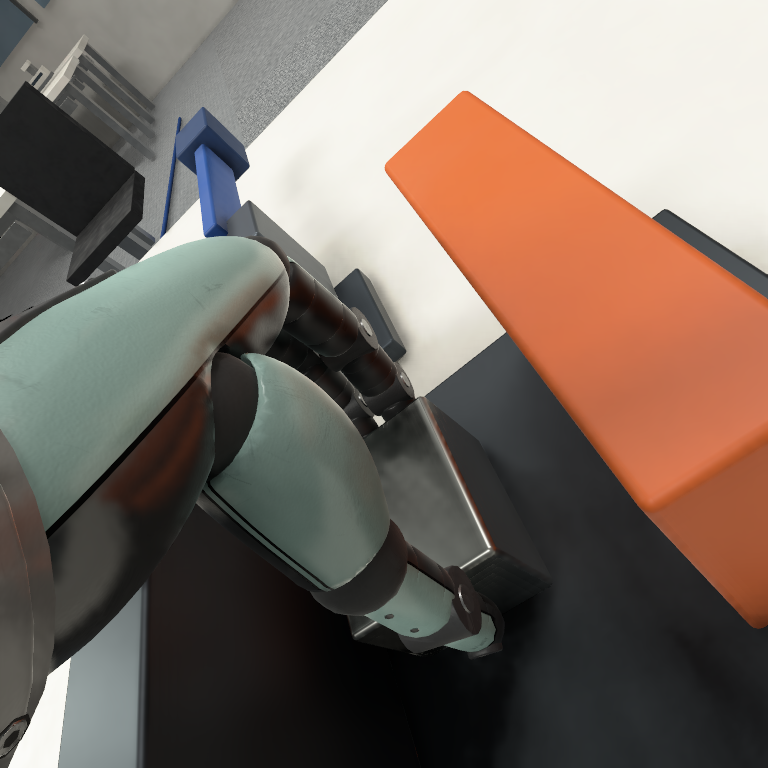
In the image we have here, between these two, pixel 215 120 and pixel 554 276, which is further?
pixel 215 120

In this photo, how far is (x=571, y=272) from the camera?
0.094 m

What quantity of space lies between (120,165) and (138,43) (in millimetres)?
4195

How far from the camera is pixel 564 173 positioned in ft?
0.350

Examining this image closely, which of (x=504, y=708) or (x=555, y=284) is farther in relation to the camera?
(x=504, y=708)

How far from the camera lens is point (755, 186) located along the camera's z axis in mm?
225

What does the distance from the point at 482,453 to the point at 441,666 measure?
71 millimetres

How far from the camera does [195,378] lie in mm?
80

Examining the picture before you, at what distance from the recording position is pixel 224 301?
98mm

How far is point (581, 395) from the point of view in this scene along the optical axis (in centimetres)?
8.2

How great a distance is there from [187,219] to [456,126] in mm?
592

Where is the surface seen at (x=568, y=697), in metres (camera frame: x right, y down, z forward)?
(0.050, 0.086, 0.149)

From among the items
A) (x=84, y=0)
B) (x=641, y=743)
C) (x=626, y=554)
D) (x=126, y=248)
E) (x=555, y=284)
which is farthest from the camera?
(x=84, y=0)

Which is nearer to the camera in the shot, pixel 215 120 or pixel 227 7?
pixel 215 120

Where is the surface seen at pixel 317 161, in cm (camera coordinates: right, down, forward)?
(-6.1, -20.5, 50.5)

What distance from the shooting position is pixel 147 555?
6.9 centimetres

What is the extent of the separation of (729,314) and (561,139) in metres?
0.276

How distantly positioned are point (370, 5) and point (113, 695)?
139.96 inches

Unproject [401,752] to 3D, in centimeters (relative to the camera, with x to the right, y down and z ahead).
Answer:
(0.5, 10.8, 16.1)

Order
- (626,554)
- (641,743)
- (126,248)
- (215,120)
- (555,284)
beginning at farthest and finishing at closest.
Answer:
(126,248) → (215,120) → (626,554) → (641,743) → (555,284)

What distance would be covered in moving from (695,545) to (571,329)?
0.037 m

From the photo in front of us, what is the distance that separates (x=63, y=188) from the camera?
2247mm

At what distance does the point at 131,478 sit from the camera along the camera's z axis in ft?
0.214
